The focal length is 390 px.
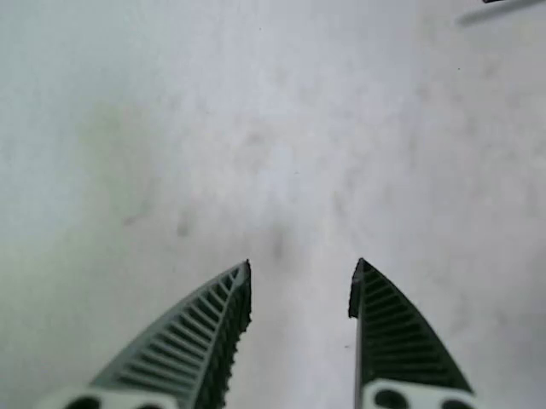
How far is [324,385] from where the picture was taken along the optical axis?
13.9cm

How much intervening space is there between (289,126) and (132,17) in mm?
85

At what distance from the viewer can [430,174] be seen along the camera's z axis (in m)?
0.143

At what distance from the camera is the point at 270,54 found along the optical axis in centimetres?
15.8

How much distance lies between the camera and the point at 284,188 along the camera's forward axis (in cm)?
15.0

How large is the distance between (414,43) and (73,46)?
0.471 feet

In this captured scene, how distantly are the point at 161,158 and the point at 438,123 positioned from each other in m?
0.109

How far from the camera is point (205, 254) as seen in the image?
15.2 centimetres

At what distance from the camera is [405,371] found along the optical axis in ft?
0.273

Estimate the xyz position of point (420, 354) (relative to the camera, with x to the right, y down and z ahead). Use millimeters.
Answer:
(35, 34, 86)

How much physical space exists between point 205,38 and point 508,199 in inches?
5.21

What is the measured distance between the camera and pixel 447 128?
0.144 meters

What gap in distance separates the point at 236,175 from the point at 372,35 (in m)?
0.076

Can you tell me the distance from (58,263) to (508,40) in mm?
198

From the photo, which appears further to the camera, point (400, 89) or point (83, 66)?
point (83, 66)

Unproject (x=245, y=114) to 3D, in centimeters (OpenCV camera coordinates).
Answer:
(-0.8, -3.4, 15.7)

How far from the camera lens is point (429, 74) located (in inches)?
5.79

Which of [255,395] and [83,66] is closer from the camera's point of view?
[255,395]

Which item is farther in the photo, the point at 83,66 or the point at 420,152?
the point at 83,66

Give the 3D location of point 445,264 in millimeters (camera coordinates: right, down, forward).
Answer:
(65, 23, 138)

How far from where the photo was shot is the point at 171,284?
6.04 inches
